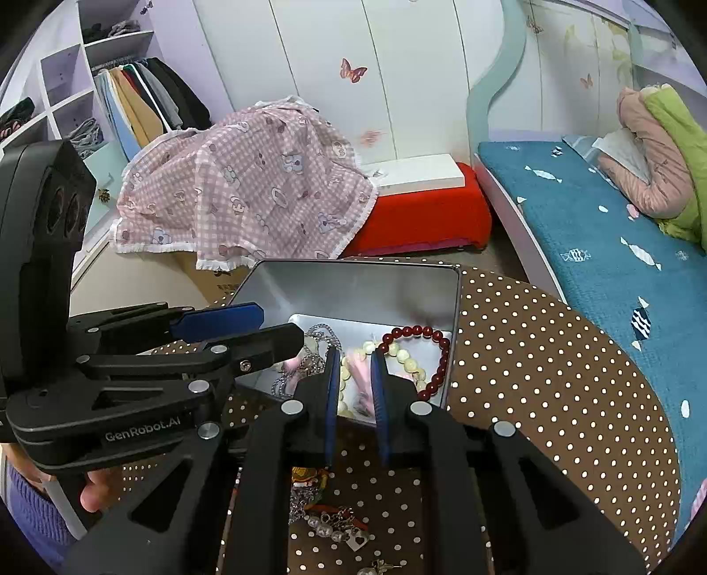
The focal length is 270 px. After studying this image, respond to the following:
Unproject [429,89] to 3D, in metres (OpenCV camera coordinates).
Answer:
(0.349, -0.906, 0.965)

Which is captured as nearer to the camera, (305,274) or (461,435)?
(461,435)

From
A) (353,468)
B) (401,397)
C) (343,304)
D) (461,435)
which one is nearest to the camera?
(461,435)

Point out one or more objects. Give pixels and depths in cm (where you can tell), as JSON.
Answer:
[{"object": "blurred pink bracelet", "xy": [360, 369]}, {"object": "small earring", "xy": [376, 565]}, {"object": "red bead bracelet", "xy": [437, 354]}, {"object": "open metal tin", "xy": [353, 283], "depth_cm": 18.1}]

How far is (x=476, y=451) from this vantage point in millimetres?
62

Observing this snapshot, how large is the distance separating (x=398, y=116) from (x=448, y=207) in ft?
1.664

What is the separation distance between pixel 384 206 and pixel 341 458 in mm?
1031

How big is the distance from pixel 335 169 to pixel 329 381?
1075 millimetres

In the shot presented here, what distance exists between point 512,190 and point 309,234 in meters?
0.764

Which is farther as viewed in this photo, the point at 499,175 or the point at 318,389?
the point at 499,175

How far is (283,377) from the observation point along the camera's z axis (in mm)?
194

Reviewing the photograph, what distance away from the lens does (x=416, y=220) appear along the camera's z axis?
1106mm

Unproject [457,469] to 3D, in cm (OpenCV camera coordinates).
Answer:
(2.5, 4.4, 5.1)

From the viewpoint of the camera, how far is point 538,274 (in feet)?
2.071

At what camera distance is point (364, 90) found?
1013 mm

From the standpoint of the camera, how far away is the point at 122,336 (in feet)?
0.341

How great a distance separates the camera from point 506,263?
44.22 inches

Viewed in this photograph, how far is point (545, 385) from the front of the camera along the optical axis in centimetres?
14.1
